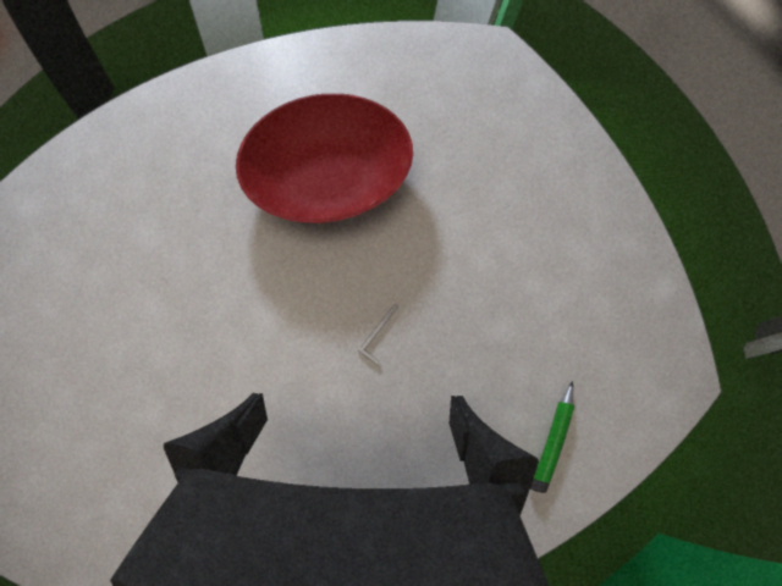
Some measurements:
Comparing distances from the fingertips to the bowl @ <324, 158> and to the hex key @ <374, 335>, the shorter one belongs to the hex key.
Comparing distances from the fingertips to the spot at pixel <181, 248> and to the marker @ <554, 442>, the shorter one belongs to the marker @ <554, 442>.
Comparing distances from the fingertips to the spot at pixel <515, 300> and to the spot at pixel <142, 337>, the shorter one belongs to the spot at pixel <515, 300>.
